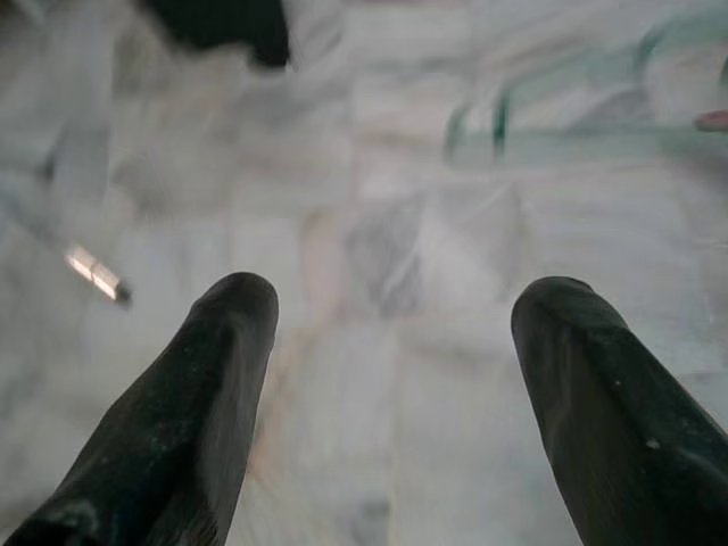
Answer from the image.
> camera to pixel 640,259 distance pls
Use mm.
795 mm
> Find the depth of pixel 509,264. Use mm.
814 mm
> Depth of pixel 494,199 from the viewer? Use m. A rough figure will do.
0.86 m
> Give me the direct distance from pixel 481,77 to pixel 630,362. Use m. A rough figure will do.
1.02 m
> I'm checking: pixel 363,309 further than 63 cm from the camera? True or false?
true
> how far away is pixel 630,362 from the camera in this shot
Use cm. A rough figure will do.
7 cm
